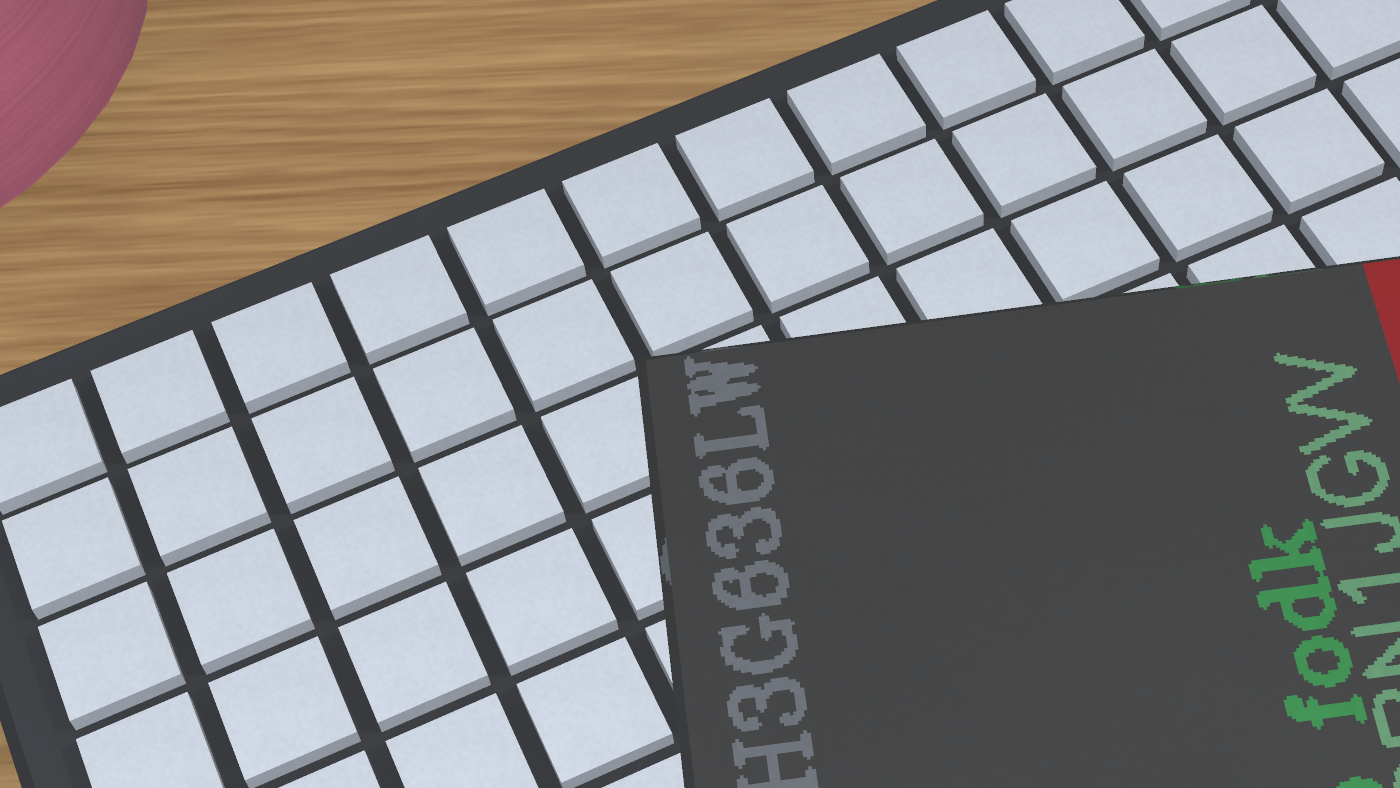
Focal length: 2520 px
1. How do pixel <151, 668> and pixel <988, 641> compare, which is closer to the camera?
Pixel <988, 641>
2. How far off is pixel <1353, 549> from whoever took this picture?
Approximately 7.5 inches
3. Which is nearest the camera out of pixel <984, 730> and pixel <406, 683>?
Pixel <984, 730>
